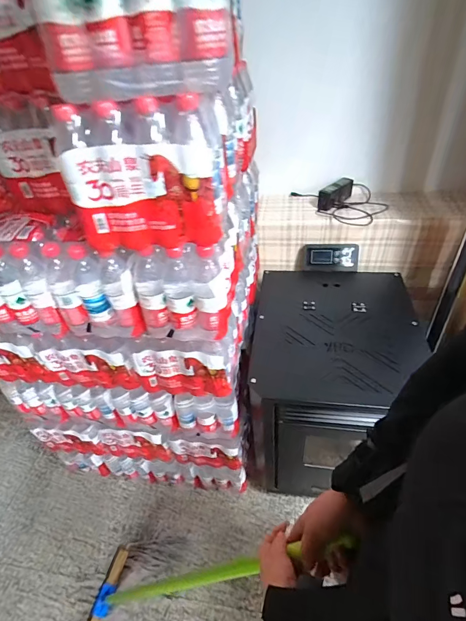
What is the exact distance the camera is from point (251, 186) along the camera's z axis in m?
1.028

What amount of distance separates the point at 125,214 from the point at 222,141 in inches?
9.43

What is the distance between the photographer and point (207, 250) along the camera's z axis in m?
0.599

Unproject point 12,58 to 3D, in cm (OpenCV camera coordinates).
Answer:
(-42.3, -48.4, 63.1)

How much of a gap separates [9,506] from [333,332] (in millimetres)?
1528

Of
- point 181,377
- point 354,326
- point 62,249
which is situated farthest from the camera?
point 354,326

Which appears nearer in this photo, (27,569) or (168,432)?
(168,432)

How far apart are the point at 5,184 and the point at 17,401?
710 mm

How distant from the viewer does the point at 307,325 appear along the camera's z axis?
3.451ft

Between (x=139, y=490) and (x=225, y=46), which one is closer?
(x=225, y=46)

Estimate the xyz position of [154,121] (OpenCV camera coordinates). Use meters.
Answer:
(-0.118, -0.285, 0.496)

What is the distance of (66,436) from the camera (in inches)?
47.51

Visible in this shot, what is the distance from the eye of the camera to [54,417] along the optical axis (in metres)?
1.139

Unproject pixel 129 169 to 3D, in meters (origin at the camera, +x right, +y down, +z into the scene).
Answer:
(-0.160, -0.219, 0.510)

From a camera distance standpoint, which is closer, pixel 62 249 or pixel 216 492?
pixel 62 249

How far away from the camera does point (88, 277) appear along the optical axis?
0.692 m

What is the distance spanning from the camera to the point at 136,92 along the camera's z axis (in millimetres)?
458

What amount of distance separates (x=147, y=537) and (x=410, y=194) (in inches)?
65.84

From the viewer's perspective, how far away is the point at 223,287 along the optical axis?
698mm

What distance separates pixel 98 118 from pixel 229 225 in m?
0.347

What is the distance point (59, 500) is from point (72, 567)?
11.23 inches

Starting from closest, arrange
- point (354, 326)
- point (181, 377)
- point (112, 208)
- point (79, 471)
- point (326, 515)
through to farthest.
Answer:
point (326, 515)
point (112, 208)
point (181, 377)
point (354, 326)
point (79, 471)

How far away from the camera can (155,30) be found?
15.88 inches
